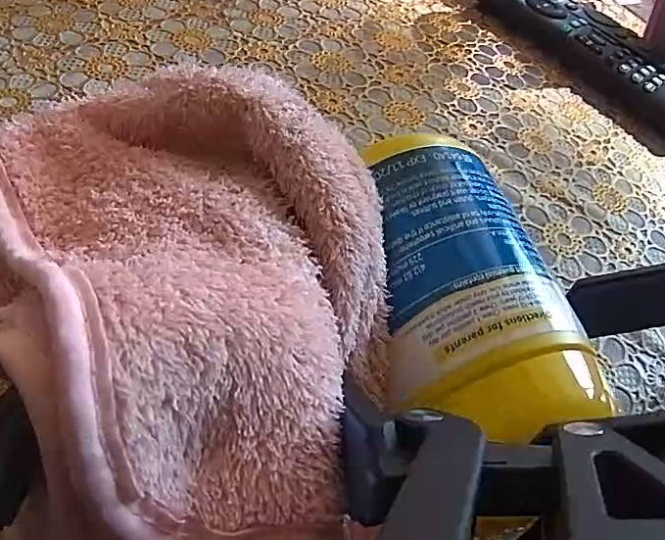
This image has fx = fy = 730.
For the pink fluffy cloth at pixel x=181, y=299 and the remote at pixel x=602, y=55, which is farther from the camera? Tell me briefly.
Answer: That would be the remote.
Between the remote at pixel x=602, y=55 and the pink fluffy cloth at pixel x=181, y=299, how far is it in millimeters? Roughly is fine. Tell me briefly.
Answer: That's roughly 354mm.
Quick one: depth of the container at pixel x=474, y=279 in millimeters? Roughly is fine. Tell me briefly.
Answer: It's 169mm away.
